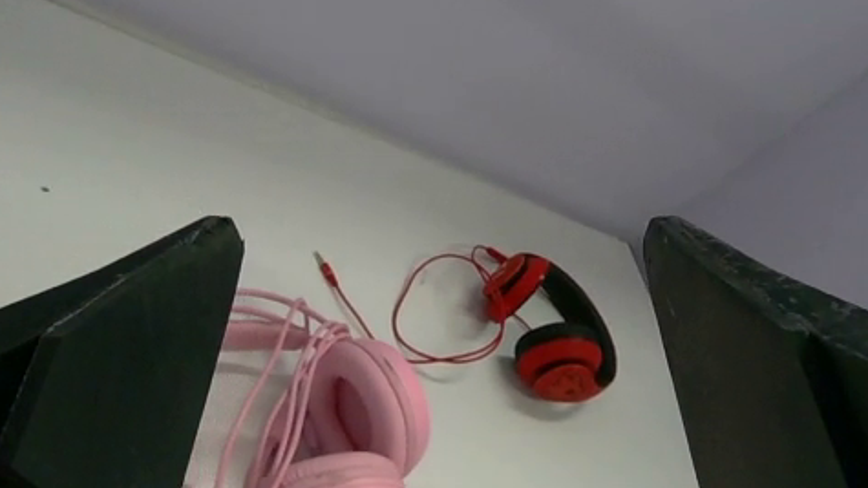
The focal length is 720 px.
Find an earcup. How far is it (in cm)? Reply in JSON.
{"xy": [366, 401], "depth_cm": 47.4}
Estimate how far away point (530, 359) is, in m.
0.704
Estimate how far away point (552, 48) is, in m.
0.818
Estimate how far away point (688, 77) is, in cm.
89.6
